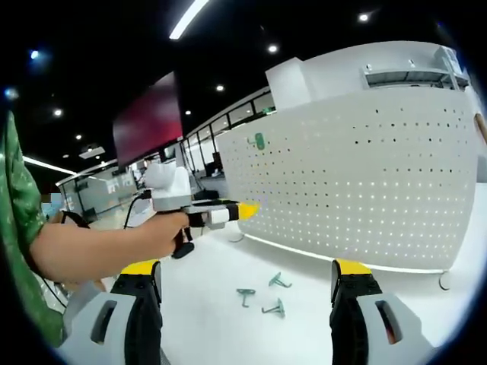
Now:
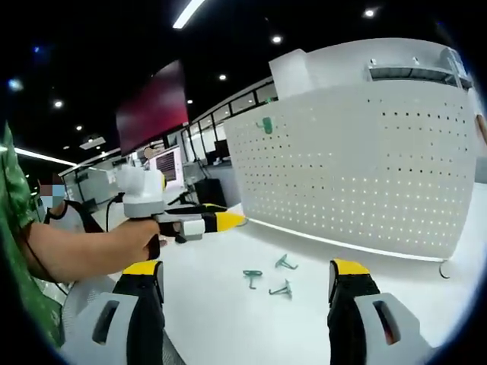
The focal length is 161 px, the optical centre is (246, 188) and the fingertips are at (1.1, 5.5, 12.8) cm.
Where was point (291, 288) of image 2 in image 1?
[284, 307]
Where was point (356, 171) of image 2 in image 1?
[351, 187]
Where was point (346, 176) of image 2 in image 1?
[341, 192]
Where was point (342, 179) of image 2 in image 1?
[336, 195]
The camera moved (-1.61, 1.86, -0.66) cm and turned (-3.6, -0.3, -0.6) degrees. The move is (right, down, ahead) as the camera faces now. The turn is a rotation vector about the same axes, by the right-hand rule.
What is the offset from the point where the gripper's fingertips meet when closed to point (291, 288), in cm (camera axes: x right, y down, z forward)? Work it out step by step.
Same point in image 1: (284, 307)
Lens distortion: too large to triangulate
Depth ~ 26.9 cm
Right of the camera ~ 9.1 cm
Down from the camera ~ 20.2 cm
From the fingertips = (right, down, depth) - fingertips = (9.1, 20.2, 26.9) - (1.1, 5.5, 12.8) = (8.0, 14.7, 14.1) cm
Between the fingers? no
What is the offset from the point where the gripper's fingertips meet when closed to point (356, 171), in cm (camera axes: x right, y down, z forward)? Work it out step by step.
Same point in image 1: (351, 187)
Lens distortion: too large to triangulate
Depth ~ 26.9 cm
Right of the camera ~ 22.3 cm
Down from the camera ~ -3.4 cm
From the fingertips = (right, down, depth) - fingertips = (22.3, -3.4, 26.9) - (1.1, 5.5, 12.8) = (21.2, -8.9, 14.1) cm
Between the fingers? no
